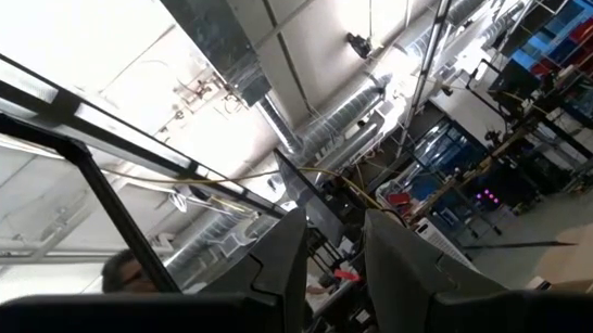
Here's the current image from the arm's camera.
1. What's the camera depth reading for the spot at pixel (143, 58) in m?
2.44 meters
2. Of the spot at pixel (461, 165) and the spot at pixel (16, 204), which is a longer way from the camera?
the spot at pixel (461, 165)
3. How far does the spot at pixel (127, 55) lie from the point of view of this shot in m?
2.34 meters
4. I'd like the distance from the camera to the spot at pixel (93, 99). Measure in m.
2.38 meters
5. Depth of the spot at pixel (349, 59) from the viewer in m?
4.41 meters
